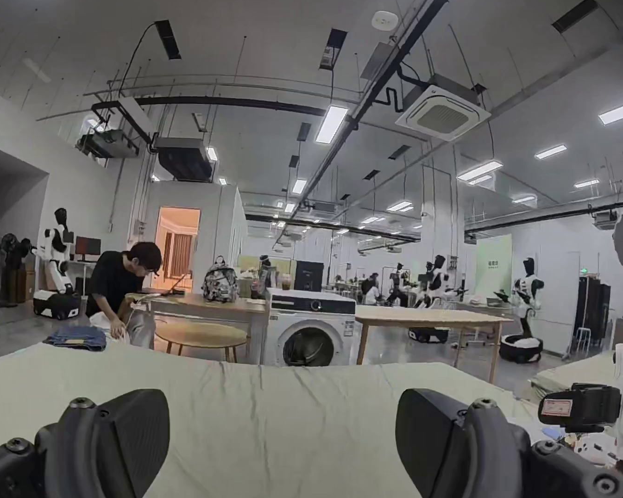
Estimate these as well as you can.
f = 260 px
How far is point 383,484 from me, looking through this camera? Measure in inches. Somewhere near 15.6 in.
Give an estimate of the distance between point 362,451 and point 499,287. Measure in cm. ~513.3 cm
